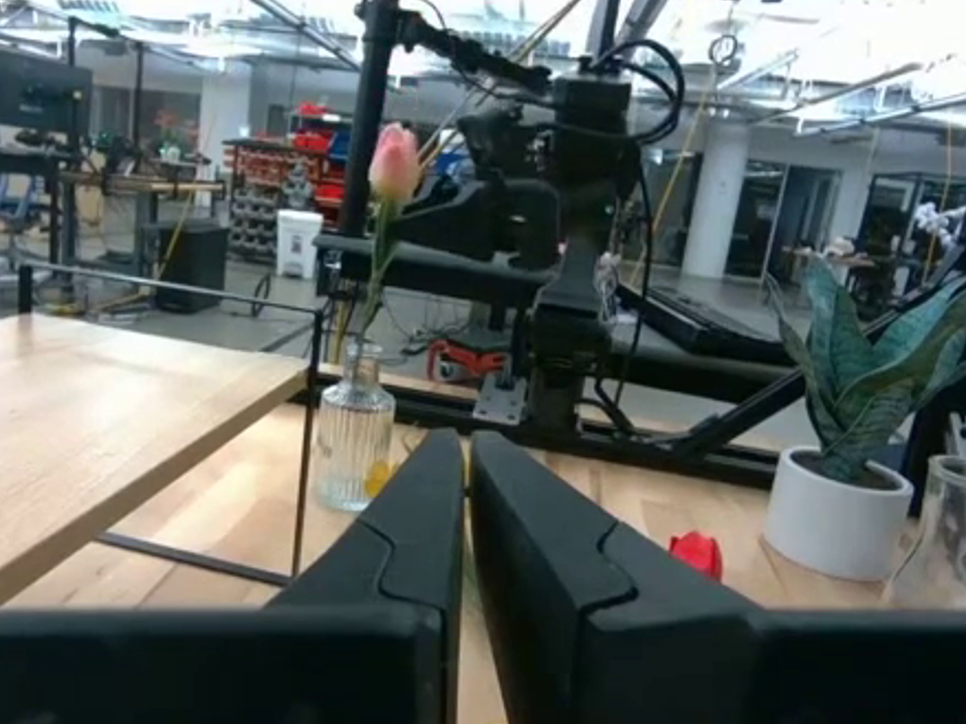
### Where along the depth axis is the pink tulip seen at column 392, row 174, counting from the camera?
approximately 52.1 centimeters

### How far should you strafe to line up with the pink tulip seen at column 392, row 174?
1.9 centimeters left

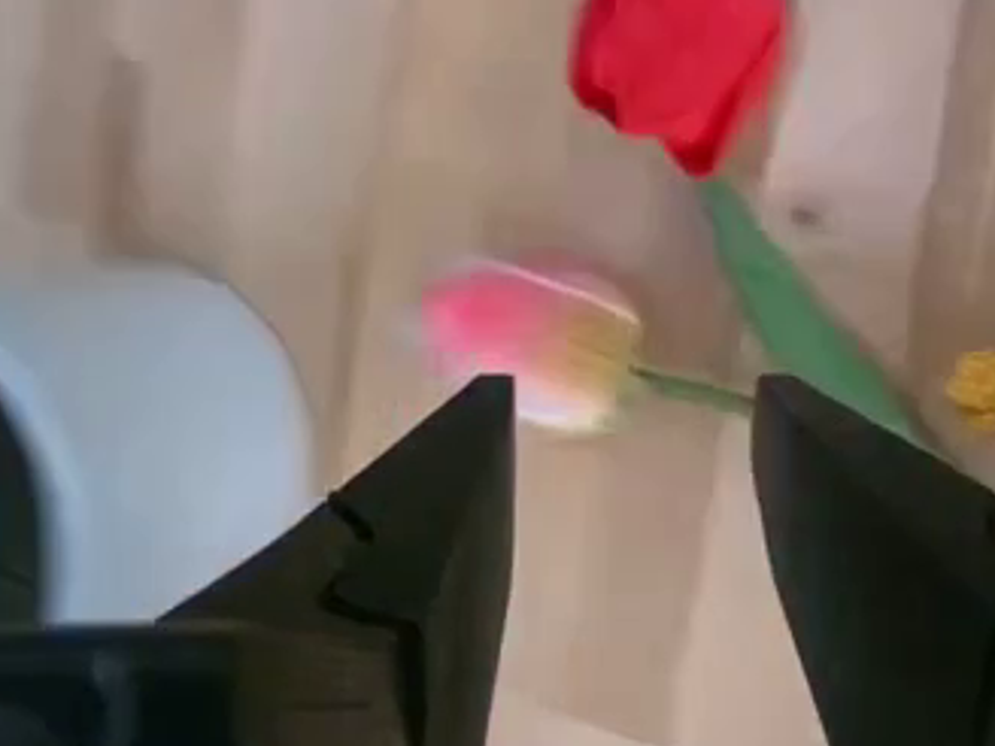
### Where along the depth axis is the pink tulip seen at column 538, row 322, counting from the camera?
approximately 21.5 centimeters

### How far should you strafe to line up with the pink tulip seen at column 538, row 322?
1.6 centimeters left

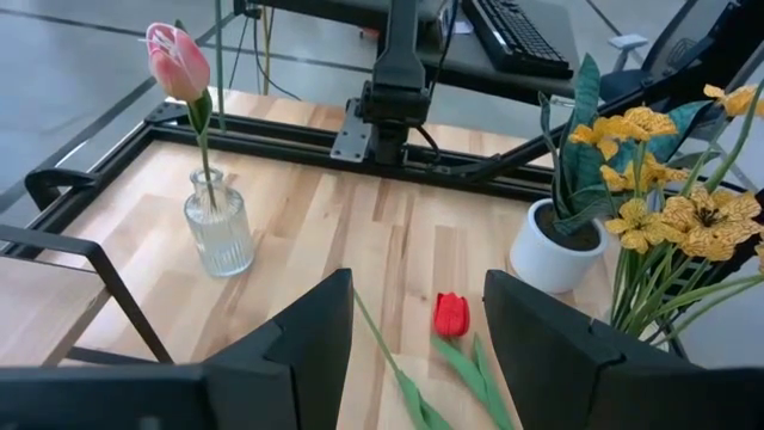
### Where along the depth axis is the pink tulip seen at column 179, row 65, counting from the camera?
approximately 22.7 centimeters

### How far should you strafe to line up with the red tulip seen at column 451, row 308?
6.0 centimeters right

